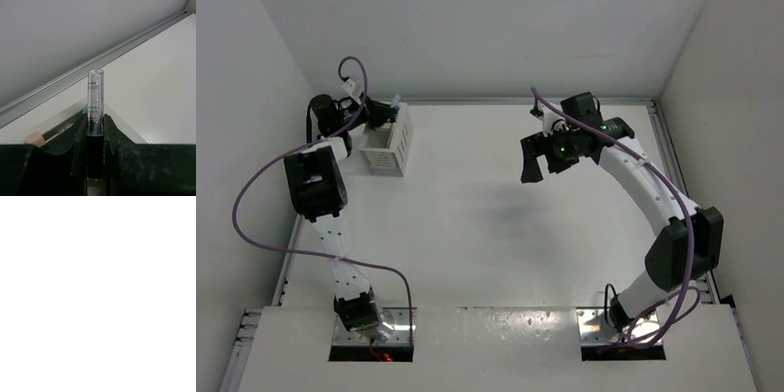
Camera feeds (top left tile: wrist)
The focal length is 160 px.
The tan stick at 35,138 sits 14 cm from the camera.
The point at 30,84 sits 35 cm from the camera.
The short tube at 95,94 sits 13 cm from the camera.
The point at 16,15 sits 25 cm from the camera.
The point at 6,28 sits 25 cm from the camera.
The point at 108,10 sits 40 cm from the camera.
